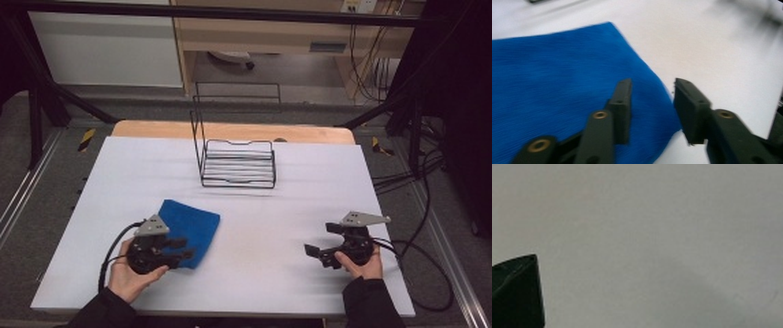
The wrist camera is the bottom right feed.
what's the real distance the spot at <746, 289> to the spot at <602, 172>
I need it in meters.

0.131 meters.

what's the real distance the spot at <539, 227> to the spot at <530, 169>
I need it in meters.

0.067 meters.

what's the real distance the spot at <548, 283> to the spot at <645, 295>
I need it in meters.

0.057 meters.

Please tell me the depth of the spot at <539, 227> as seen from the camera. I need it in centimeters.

21.2 centimeters.

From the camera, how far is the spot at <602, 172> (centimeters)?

22.8 centimeters.

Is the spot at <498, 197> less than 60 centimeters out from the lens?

Yes.

